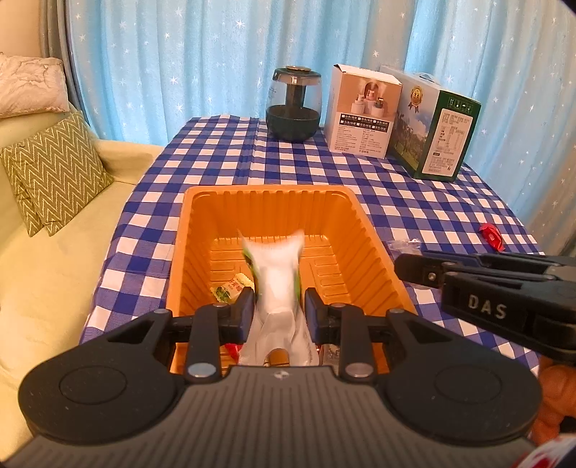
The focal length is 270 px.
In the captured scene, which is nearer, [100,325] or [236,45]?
[100,325]

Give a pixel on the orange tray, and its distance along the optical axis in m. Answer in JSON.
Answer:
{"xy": [187, 252], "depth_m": 0.251}

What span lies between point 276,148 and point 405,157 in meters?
0.291

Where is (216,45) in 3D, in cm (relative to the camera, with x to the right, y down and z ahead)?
(-21.5, -61.0, 73.0)

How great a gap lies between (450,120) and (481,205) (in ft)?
0.668

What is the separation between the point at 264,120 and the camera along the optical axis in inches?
26.98

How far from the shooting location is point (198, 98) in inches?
34.69

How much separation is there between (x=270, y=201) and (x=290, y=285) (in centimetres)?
19.6

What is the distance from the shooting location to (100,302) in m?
0.251

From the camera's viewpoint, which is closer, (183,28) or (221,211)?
(221,211)

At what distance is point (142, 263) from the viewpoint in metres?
0.301

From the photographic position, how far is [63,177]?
2.473 ft

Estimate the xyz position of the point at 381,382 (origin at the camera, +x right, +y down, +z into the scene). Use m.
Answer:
(0.025, 0.038, 0.055)

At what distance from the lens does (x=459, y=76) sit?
0.585 meters

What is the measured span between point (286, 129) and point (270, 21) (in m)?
0.418

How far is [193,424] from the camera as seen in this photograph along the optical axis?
0.041m

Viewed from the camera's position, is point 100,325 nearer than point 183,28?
Yes

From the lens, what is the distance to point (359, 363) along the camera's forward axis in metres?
0.063

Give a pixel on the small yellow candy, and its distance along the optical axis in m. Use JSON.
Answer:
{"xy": [230, 290], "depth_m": 0.277}
